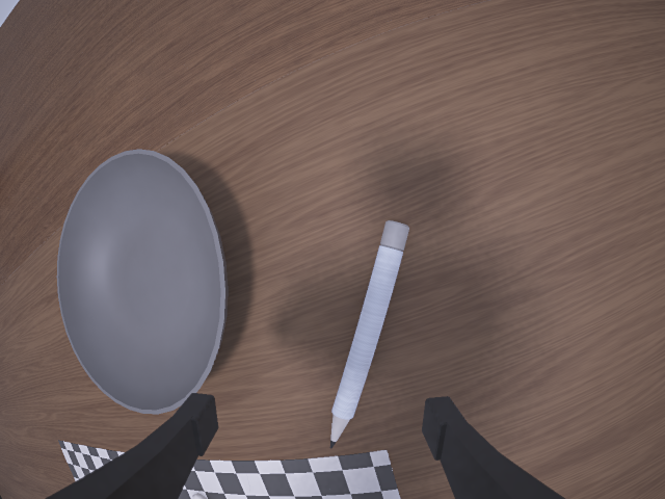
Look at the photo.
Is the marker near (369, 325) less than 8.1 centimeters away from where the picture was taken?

nope

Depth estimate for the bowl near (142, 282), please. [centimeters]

about 23.1 centimeters

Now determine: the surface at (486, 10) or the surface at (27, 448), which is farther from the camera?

the surface at (27, 448)

